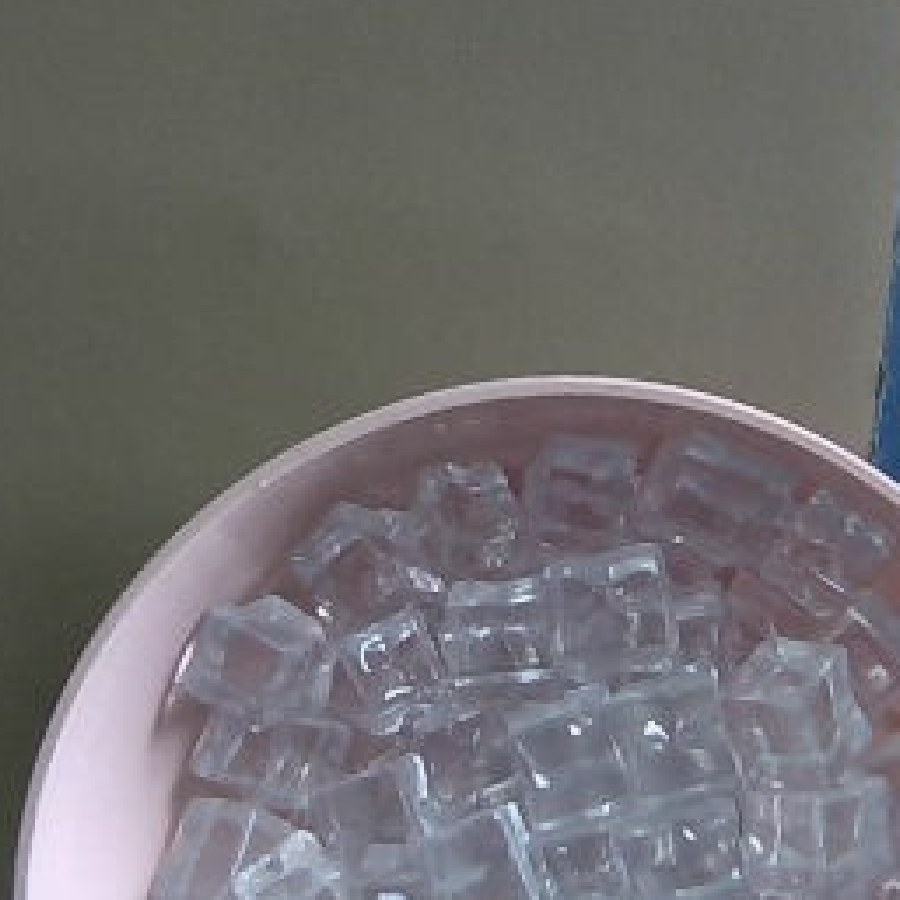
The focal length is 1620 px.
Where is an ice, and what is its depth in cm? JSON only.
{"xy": [260, 653], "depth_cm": 33.9}
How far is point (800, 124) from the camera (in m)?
0.385
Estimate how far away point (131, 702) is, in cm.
32.1
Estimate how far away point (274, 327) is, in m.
0.390
